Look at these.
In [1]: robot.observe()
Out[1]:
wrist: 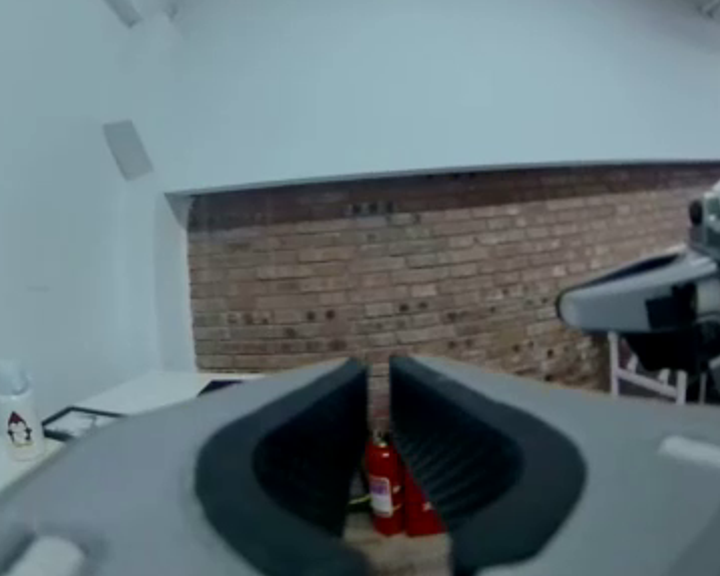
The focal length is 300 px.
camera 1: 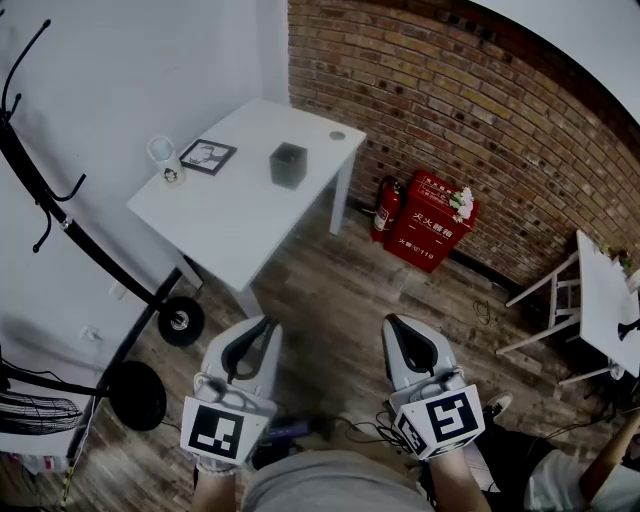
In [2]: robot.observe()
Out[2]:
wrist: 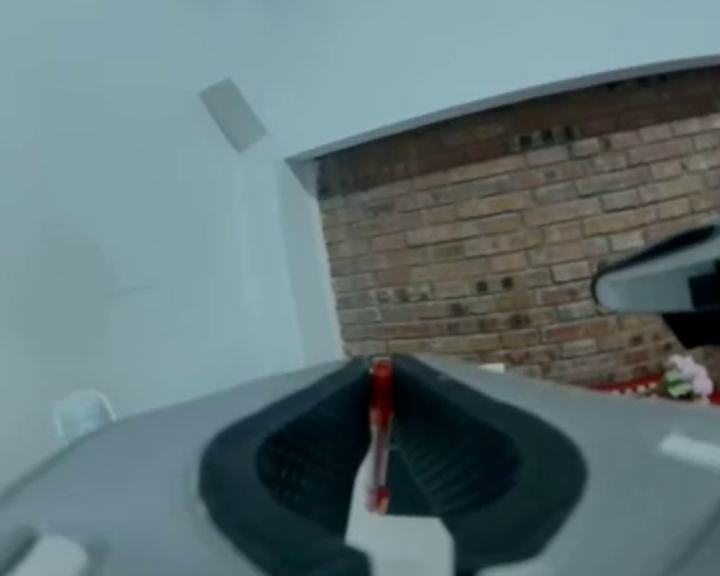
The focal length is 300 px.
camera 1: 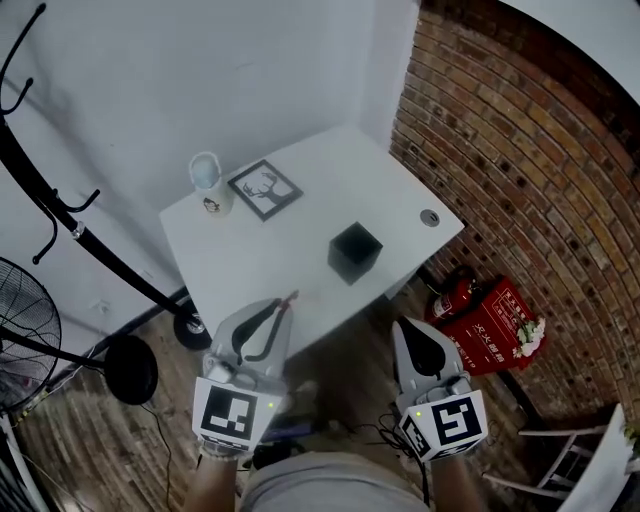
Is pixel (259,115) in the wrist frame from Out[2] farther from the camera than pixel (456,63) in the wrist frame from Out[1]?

no

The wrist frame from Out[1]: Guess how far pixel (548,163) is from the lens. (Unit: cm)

96.3 centimeters

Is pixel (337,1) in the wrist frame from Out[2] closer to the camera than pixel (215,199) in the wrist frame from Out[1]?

yes

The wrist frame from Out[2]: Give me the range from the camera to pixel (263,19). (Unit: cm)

70.4 centimeters

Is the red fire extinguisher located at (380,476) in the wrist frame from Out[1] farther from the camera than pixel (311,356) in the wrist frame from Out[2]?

yes

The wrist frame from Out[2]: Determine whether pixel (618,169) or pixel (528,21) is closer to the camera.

pixel (528,21)

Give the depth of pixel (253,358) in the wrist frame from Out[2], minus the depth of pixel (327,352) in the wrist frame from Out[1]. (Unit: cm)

-28.4 centimeters

